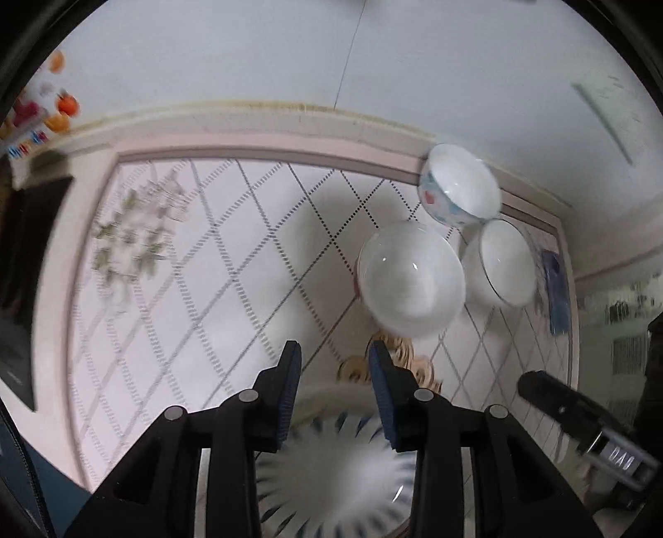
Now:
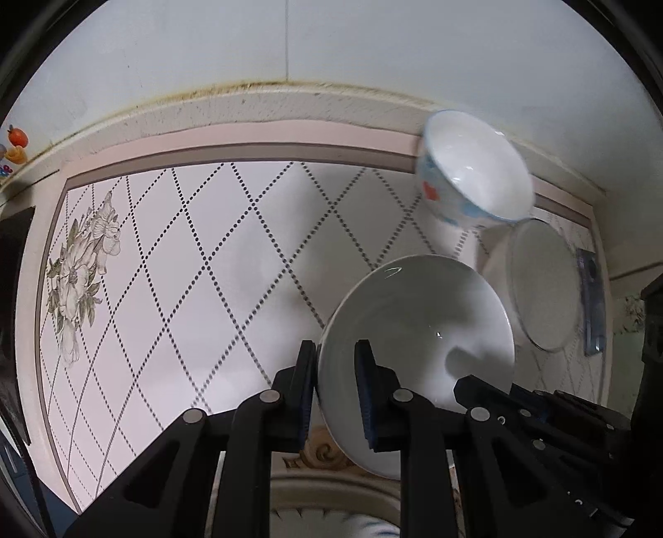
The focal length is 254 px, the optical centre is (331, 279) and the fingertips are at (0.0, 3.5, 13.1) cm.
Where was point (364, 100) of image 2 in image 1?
[386, 131]
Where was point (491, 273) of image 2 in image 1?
[469, 257]
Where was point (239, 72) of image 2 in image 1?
[300, 96]
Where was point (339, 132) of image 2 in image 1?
[366, 151]
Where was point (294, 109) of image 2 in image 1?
[335, 131]
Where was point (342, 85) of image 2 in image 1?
[372, 118]
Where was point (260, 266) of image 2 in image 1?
[313, 238]
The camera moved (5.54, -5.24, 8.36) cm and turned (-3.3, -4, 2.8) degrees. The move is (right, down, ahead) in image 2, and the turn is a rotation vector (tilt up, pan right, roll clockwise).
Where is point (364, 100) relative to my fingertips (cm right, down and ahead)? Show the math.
Same point in image 1: (386, 131)
Lens distortion: too large to triangulate
Depth by eye ≈ 21.0 cm
Right of the camera ≈ 3.3 cm
Down from the camera ≈ -18.2 cm
Offset = (right, down, depth) - fingertips = (3.3, -18.2, 21.0) - (0.0, 3.5, 13.1) = (3.3, -21.7, 7.9) cm
Is that point where the fingertips would close? no
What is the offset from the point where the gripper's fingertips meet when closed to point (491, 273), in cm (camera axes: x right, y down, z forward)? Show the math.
Same point in image 1: (469, 257)
Lens distortion: too large to triangulate
Depth by eye ≈ 19.6 cm
Right of the camera ≈ 14.4 cm
Down from the camera ≈ -0.6 cm
Offset = (right, down, depth) - fingertips = (14.4, -0.6, 19.6) - (0.0, 3.5, 13.1) = (14.4, -4.1, 6.5) cm
Is that point where the fingertips would close? no
